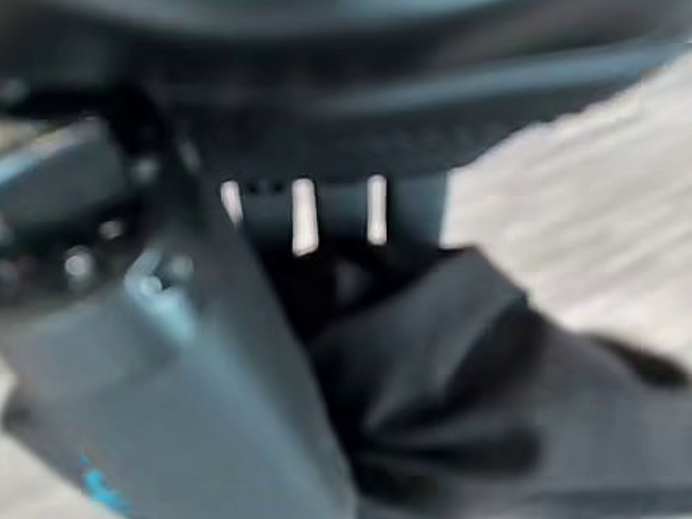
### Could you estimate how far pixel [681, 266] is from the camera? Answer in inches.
38.6 in

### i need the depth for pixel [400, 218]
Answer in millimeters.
144 mm

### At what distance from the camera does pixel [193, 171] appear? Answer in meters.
0.060 m

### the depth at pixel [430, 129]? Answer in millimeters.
67 mm

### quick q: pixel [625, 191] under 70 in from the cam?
Yes

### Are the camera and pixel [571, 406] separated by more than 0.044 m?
Yes

